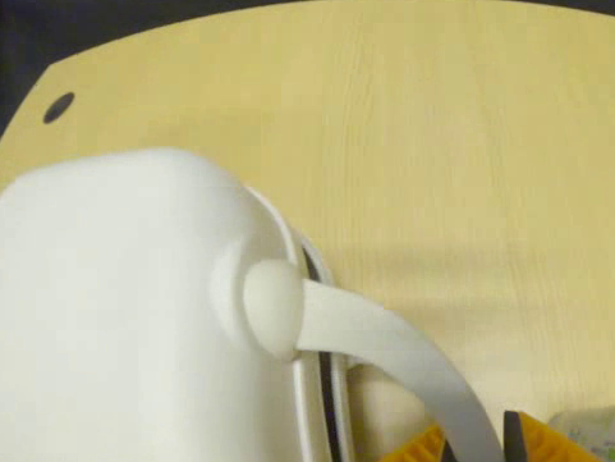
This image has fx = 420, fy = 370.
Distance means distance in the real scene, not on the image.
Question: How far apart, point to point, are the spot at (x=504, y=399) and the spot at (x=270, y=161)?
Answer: 255 millimetres

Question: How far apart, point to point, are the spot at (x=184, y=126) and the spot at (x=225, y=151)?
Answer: 64 millimetres

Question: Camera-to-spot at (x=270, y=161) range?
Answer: 319 millimetres

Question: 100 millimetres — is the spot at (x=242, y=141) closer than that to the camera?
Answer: no

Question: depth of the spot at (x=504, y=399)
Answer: 211 millimetres

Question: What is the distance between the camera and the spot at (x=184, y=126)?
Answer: 359 millimetres

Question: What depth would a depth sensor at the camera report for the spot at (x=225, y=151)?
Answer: 334 millimetres

